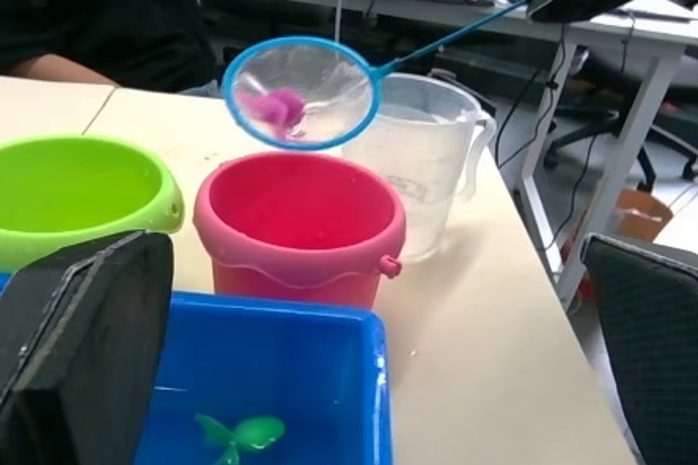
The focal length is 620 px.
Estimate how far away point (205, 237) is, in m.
0.30
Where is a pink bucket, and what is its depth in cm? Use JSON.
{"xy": [297, 227], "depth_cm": 37.8}
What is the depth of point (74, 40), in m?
1.01
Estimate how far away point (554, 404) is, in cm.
35.5
